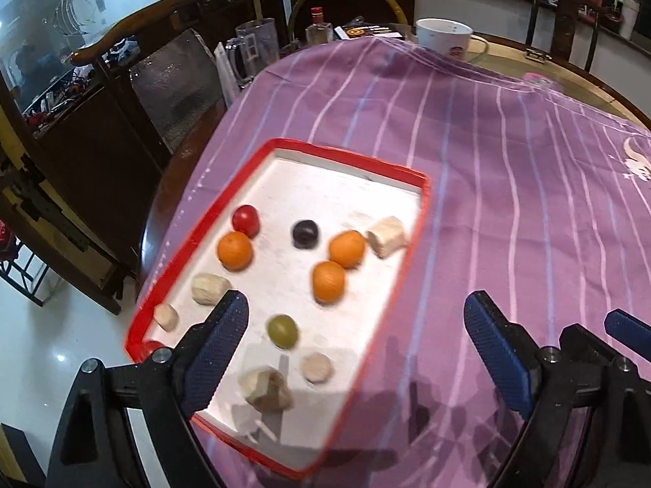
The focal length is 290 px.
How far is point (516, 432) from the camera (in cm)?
15.7
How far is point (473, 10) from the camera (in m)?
1.190
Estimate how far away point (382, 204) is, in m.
0.305
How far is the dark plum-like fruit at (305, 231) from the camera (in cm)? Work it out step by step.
Actual size ≈ 2.8 cm
Edge pixels: (305, 220), (305, 249)
Size in the image = 249 - 220 = 29 px
Depth = focal length * actual size / size in the image = 290 * 2.8 / 29 = 28.0 cm
